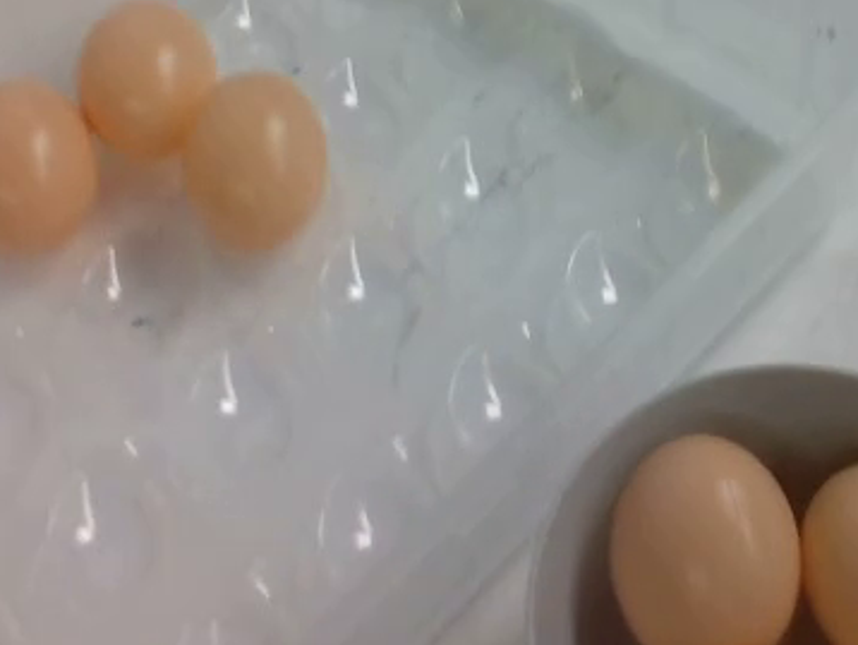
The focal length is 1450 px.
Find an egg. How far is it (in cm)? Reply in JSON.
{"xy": [705, 533], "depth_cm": 29.3}
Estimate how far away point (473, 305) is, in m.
0.408
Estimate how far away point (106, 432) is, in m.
0.395
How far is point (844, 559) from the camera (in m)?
0.300
